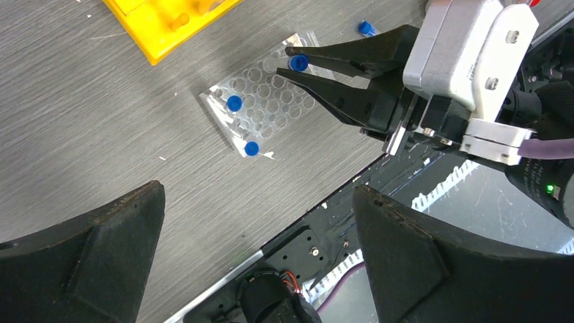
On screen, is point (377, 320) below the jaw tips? yes
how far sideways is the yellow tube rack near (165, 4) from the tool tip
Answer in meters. 0.087m to the left
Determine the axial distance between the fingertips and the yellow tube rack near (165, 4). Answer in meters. 0.206m
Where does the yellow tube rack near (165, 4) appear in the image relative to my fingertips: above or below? above
